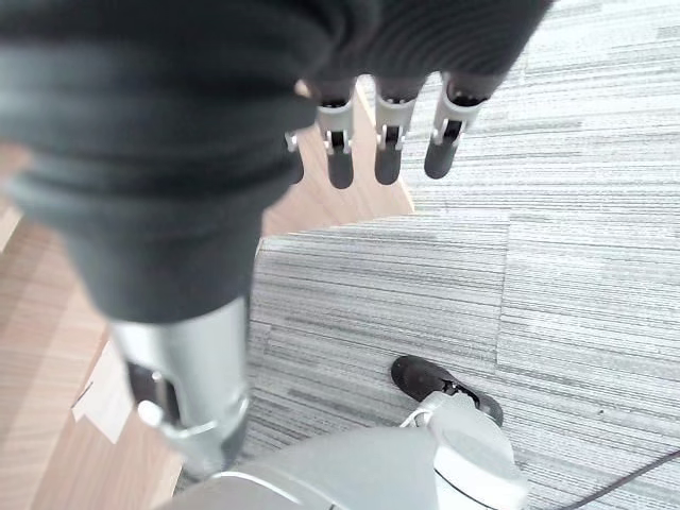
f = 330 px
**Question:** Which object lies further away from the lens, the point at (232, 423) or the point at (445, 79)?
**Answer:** The point at (445, 79).

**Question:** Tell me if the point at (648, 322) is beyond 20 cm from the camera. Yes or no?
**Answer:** Yes.

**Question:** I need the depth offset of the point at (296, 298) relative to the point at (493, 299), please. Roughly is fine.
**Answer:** About 17 cm.

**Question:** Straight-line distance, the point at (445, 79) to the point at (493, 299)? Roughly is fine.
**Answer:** About 55 cm.

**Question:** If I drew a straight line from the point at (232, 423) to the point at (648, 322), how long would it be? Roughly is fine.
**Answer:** About 64 cm.

